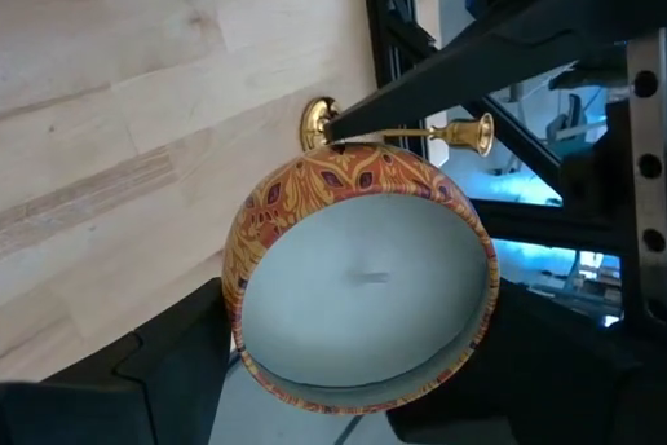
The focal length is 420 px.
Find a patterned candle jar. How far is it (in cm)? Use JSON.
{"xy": [362, 268], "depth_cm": 9.1}
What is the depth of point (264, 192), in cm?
8.8
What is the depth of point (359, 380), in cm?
10.3
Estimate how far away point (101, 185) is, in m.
0.260
